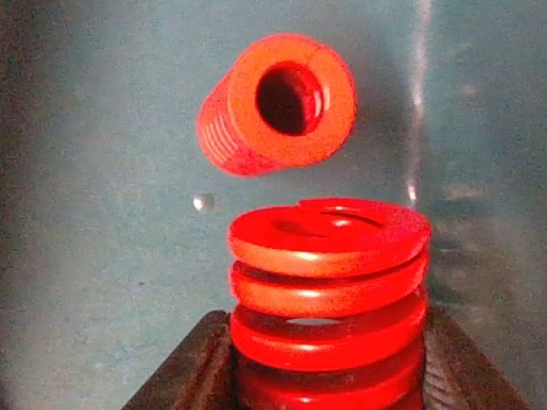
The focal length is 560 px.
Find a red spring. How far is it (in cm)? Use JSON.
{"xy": [327, 271], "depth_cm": 7.3}
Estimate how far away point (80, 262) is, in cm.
15.5
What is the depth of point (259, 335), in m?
0.076
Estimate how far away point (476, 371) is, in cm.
6.9
